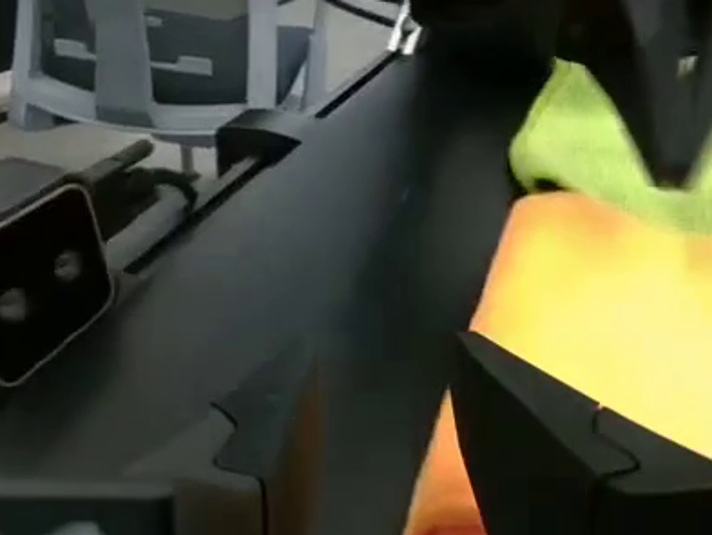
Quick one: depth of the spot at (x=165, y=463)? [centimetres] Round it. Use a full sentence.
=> In camera coordinates, the spot at (x=165, y=463) has a depth of 6 cm.
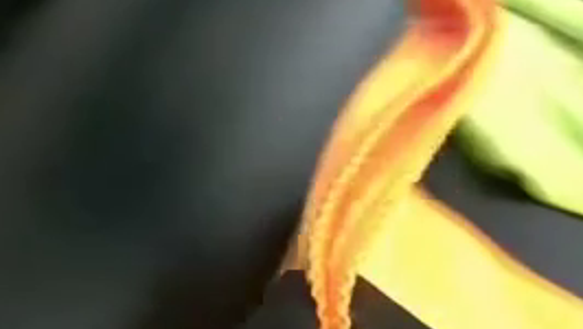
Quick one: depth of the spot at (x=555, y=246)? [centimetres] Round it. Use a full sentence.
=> In camera coordinates, the spot at (x=555, y=246) has a depth of 36 cm.
